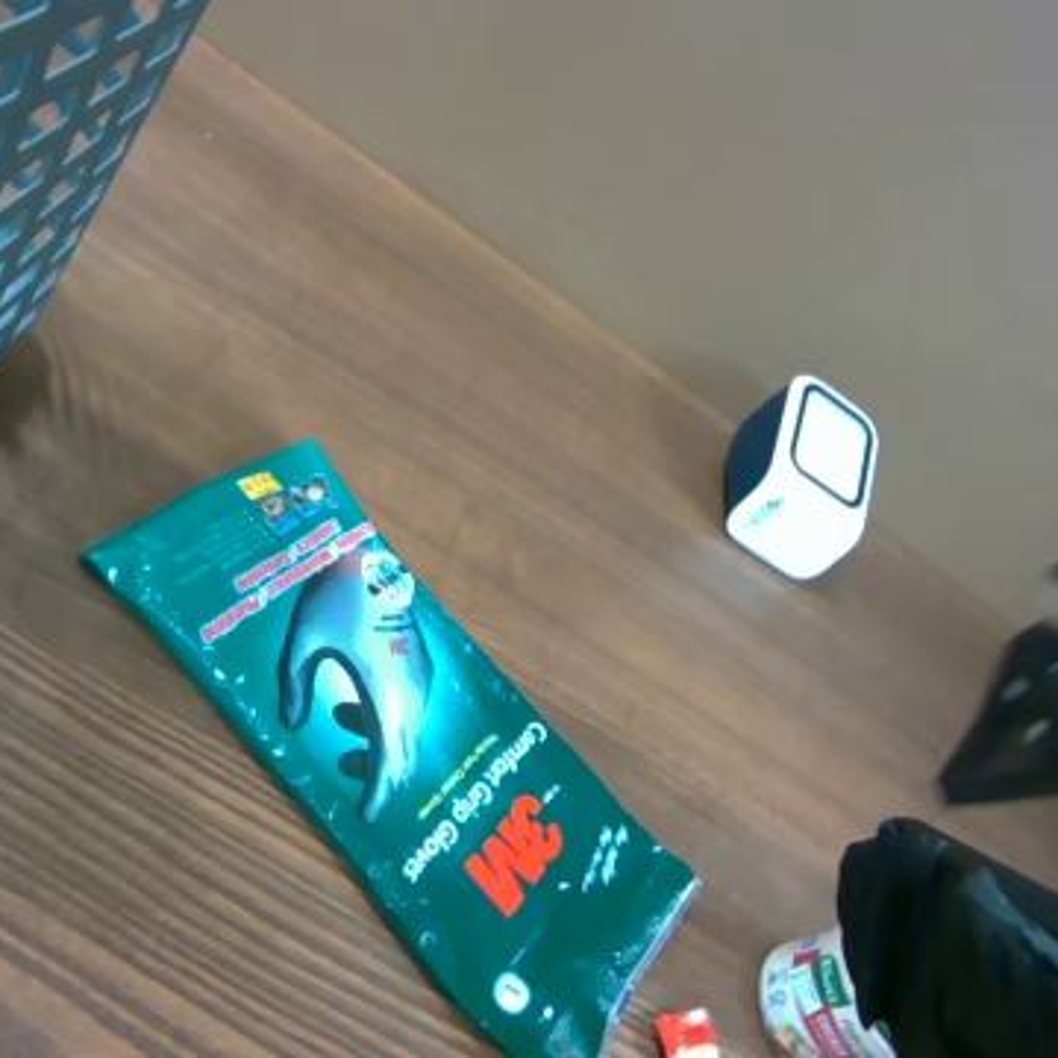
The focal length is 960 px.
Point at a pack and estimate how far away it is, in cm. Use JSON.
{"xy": [530, 891], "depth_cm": 41.0}
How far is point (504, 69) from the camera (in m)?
0.665
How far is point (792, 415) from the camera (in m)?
0.685
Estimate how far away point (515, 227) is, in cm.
73.8
